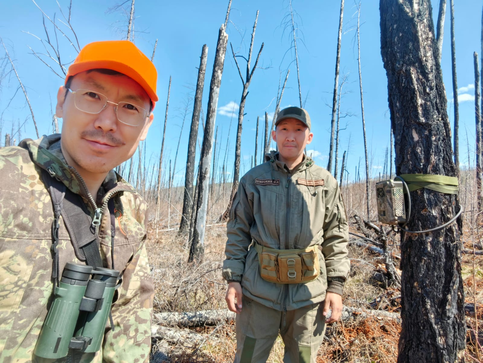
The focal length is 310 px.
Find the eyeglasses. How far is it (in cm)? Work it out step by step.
Position in the image: (101, 103)
Endpoints: (67, 89), (145, 118)
Size in the image = sqrt((145 - 67)^2 + (118 - 89)^2) = 83 px
True size: about 14.1 cm
Depth = focal length * true size / size in the image = 310 * 14.1 / 83 = 52.7 cm
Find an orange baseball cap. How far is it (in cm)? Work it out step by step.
Position in the image: (118, 62)
Endpoints: (79, 52), (157, 74)
Size in the image = sqrt((157 - 79)^2 + (74 - 52)^2) = 81 px
True size: about 13.6 cm
Depth = focal length * true size / size in the image = 310 * 13.6 / 81 = 52.0 cm
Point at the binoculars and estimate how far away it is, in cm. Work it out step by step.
Position in the image: (77, 312)
Endpoints: (52, 358), (101, 267)
Size in the image = sqrt((101 - 52)^2 + (358 - 267)^2) = 103 px
True size: about 16.2 cm
Depth = focal length * true size / size in the image = 310 * 16.2 / 103 = 48.8 cm
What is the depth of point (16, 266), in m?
0.45
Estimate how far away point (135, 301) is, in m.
0.60
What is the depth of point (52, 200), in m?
0.50
